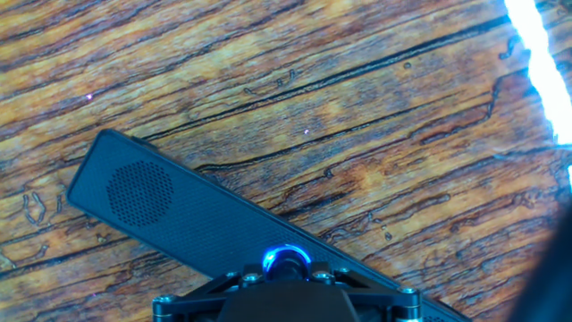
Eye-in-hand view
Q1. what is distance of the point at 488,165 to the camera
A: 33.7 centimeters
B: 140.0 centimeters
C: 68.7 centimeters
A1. A

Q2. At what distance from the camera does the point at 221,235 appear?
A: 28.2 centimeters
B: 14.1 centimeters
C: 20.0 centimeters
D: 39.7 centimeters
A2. A

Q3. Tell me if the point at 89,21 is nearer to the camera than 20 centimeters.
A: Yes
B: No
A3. B

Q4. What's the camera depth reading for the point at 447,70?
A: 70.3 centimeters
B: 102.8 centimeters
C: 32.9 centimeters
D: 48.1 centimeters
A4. C

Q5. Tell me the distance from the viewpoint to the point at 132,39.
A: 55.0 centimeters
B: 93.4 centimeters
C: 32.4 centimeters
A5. C

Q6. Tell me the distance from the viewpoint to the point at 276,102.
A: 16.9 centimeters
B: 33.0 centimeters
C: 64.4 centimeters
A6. B

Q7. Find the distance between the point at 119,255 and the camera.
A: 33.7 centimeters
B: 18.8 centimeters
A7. A

